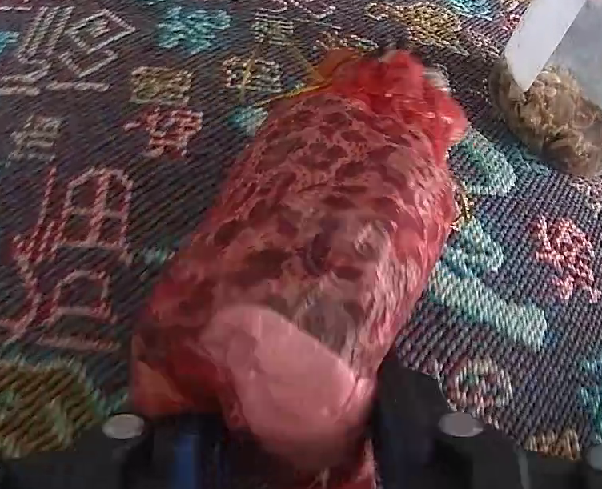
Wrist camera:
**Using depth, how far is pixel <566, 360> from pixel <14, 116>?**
It comes to 8.5 inches.

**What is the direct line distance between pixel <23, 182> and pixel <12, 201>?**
Just about 0.3 inches.

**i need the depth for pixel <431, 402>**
It's 3.3 inches away.

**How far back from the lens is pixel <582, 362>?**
Depth: 6.1 inches.

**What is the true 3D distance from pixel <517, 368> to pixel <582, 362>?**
~1.2 inches

